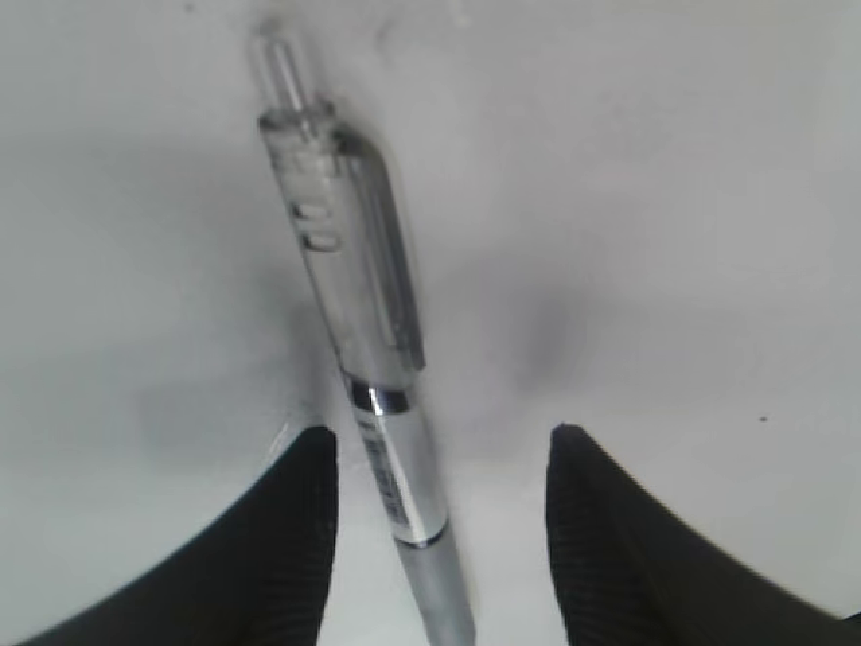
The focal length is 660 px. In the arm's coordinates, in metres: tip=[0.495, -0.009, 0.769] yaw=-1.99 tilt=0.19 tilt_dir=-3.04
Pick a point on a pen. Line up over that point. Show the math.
Pen: pixel (354, 338)
Spot straight below the gripper: (441, 463)
Offset right in the image ≈ -0.014 m
Offset up in the image ≈ 0.030 m
Image right, in the arm's axes = (cos(yaw), sin(yaw)) = (cos(-1.99), sin(-1.99)) = (-0.407, -0.913)
Image up, in the arm's axes = (-sin(yaw), cos(yaw)) = (0.913, -0.407)
Move = offset right × image right + offset up × image up = -0.014 × (-0.407, -0.913) + 0.030 × (0.913, -0.407) = (0.033, 0.001) m
New position = tip + move = (0.495, -0.009) + (0.033, 0.001) = (0.528, -0.008) m
Length of the move = √(0.033² + 0.001²) = 0.033 m
Lined up before moving (within 0.02 m)? 0.033 ≥ 0.02, so no
